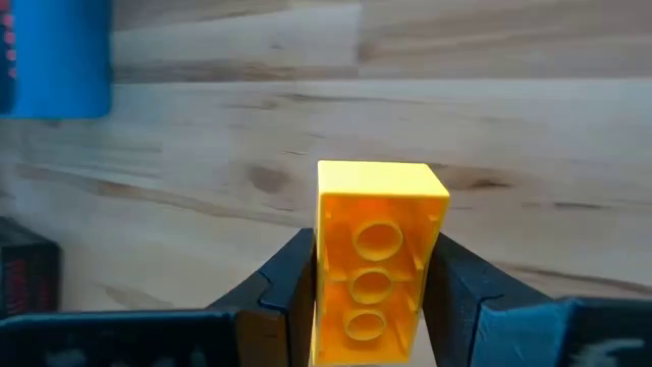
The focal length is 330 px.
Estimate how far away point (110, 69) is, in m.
0.29
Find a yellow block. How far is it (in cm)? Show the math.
Pixel: (383, 199)
Edges: (318, 262), (427, 266)
Size in pixels = √((427 − 318)² + (266 − 262)²) = 109 px
Physical size ≈ 2.8 cm
Distance from the camera = focal length × physical size ÷ size in pixels = 330 × 2.8 ÷ 109 = 8.5 cm
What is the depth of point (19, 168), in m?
0.38
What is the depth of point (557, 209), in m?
0.16
